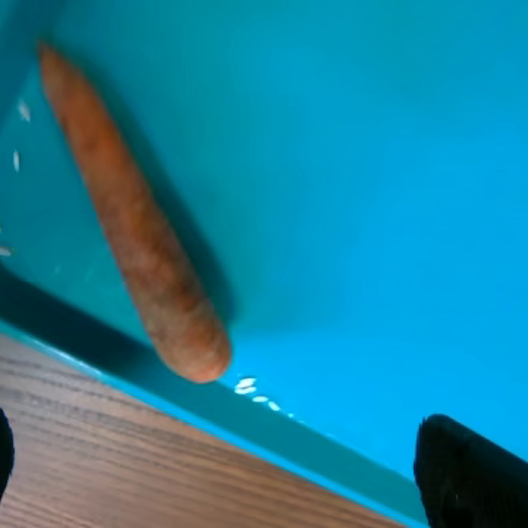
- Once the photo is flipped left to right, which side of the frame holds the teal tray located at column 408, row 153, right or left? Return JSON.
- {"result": "left"}
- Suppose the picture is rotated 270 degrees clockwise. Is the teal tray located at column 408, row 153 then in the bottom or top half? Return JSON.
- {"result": "top"}
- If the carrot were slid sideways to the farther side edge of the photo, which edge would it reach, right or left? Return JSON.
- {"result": "right"}
